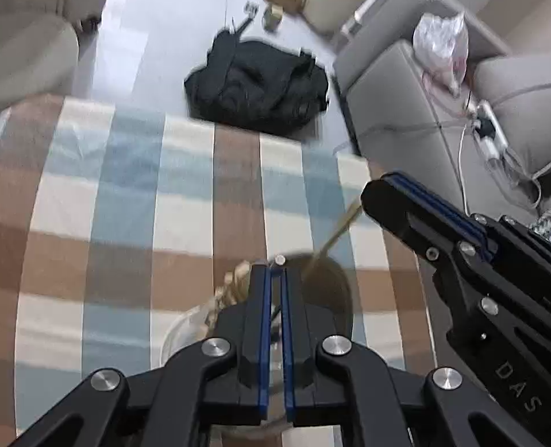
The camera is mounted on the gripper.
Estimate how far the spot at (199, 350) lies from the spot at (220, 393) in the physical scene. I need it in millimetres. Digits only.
13
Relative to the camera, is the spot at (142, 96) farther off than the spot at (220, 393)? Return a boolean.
true
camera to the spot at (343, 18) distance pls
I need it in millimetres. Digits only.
1275
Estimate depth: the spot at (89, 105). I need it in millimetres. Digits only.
353
